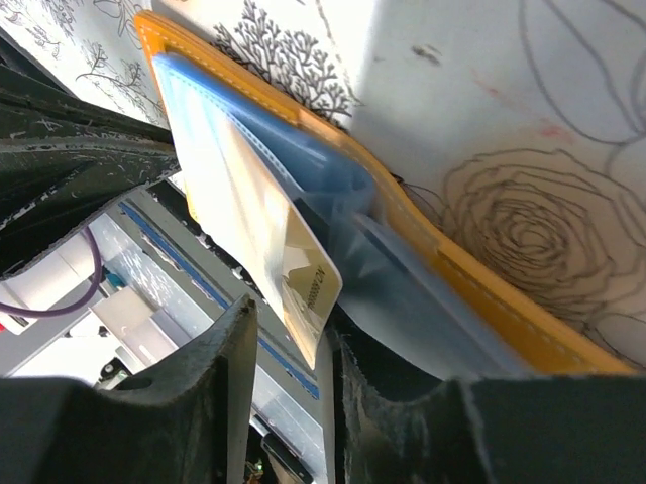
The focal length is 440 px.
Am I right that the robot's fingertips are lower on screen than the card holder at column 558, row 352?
no
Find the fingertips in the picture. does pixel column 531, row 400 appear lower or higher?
lower
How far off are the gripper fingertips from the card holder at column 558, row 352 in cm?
8.5cm
